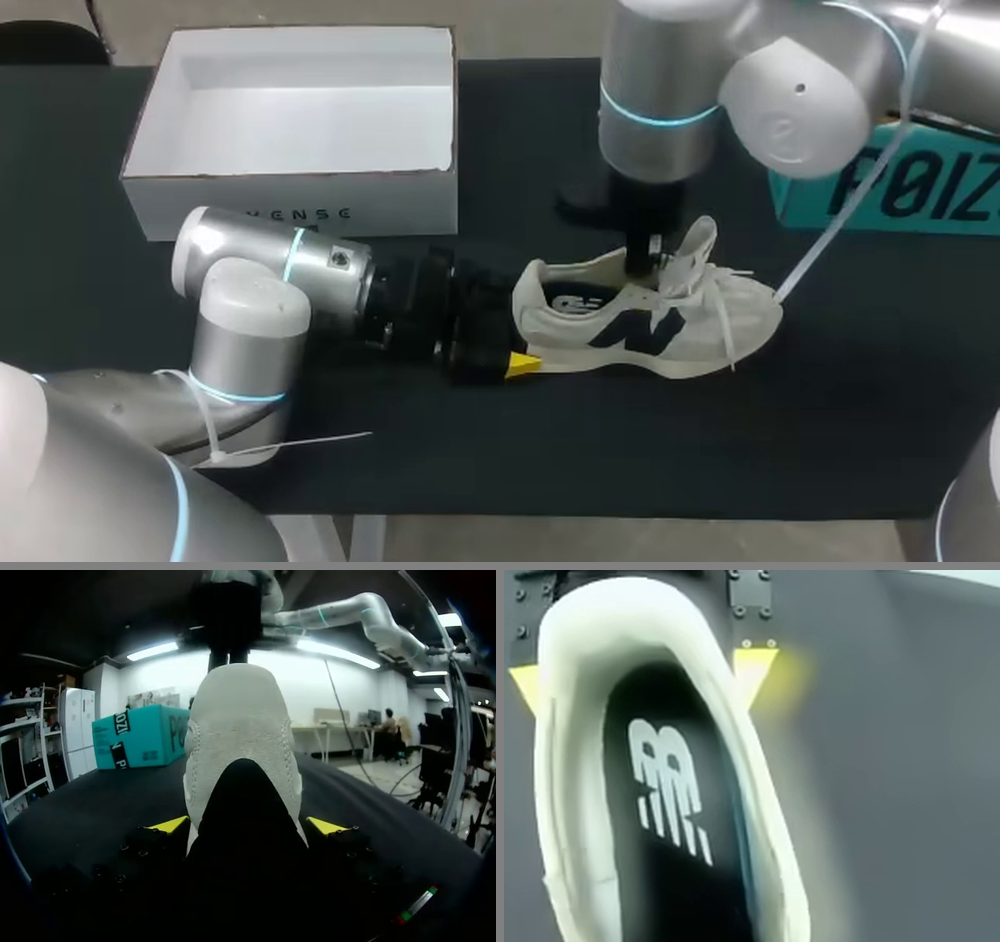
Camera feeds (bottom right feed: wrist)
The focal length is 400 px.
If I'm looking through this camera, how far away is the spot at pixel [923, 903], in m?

0.215 metres

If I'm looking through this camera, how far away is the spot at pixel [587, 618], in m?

0.092 metres

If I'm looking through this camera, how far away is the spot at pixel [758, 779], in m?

0.109 metres

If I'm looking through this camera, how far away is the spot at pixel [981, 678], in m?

0.249 metres

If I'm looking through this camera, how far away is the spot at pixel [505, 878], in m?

0.171 metres

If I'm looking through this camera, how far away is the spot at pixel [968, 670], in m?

0.247 metres

